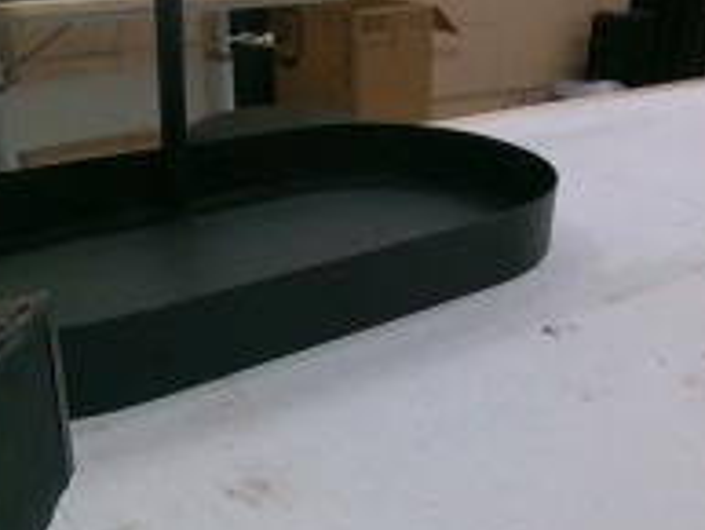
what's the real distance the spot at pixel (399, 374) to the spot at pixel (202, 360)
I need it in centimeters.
approximately 6.2 cm

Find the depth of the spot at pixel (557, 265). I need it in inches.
approximately 13.2 in

